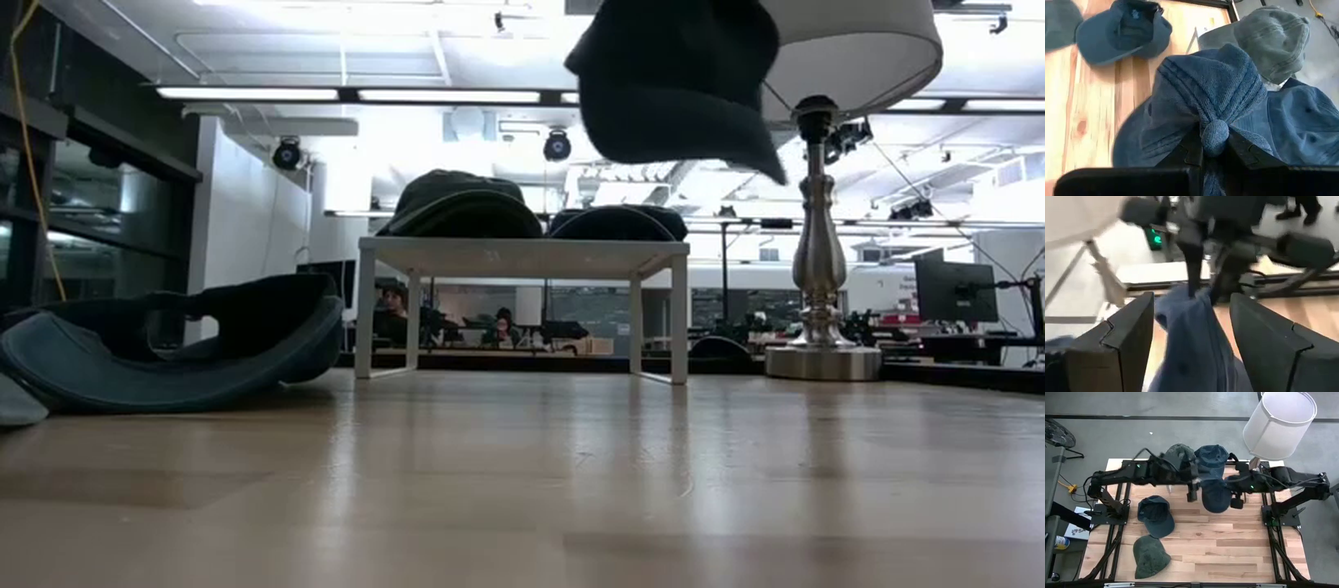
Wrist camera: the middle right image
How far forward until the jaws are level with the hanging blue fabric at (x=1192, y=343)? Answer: about 55 millimetres
